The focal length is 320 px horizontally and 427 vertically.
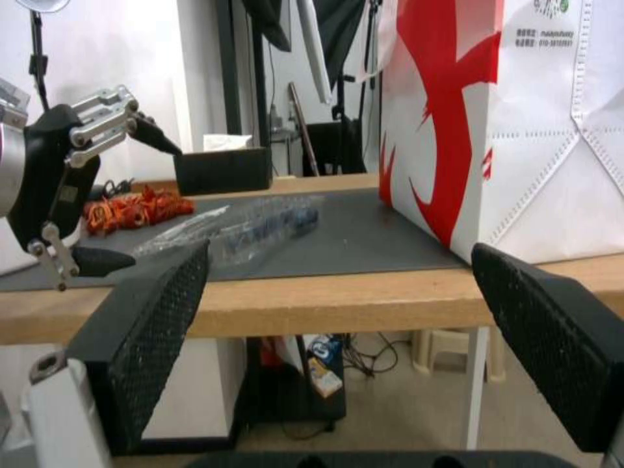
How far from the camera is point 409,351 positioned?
1.599m

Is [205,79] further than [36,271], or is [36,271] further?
[205,79]

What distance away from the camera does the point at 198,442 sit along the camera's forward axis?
1159mm

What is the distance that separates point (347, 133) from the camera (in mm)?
1894

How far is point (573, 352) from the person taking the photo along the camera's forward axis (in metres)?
0.074

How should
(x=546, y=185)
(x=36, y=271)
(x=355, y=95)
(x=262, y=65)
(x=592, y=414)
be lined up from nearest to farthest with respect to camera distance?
(x=592, y=414) → (x=546, y=185) → (x=36, y=271) → (x=262, y=65) → (x=355, y=95)

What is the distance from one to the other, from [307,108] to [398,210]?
96.43 inches

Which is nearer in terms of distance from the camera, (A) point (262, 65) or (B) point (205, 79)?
(B) point (205, 79)

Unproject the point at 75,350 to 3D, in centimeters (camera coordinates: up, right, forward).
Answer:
(-1.8, -5.3, 6.9)

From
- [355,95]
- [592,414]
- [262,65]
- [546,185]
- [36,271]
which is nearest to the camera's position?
[592,414]

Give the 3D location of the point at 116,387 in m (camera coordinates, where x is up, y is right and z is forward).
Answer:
(-0.024, -0.043, 0.067)

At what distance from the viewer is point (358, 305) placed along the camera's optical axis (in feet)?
0.904

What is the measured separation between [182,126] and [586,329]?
955 mm

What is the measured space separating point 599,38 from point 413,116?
0.552ft

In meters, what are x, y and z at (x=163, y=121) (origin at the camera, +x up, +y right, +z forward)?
(0.245, -0.418, 0.865)

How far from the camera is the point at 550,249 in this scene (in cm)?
30.7

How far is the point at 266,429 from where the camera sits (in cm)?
124.1

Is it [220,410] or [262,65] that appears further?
[262,65]

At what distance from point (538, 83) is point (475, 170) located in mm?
75

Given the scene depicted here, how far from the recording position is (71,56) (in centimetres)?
87.7

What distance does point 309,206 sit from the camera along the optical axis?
0.474 metres

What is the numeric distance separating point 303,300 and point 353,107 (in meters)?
2.325

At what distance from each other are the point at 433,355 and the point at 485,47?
134.3cm
